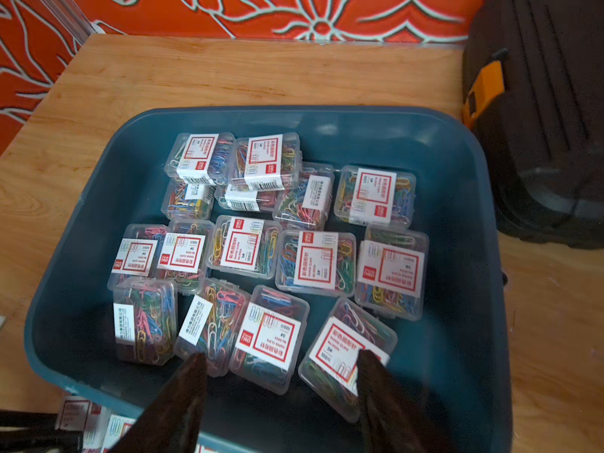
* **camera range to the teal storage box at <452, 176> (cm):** 22
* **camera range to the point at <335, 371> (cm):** 20
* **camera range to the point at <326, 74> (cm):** 35
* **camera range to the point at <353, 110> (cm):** 23
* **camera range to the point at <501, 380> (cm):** 15
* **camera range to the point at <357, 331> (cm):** 21
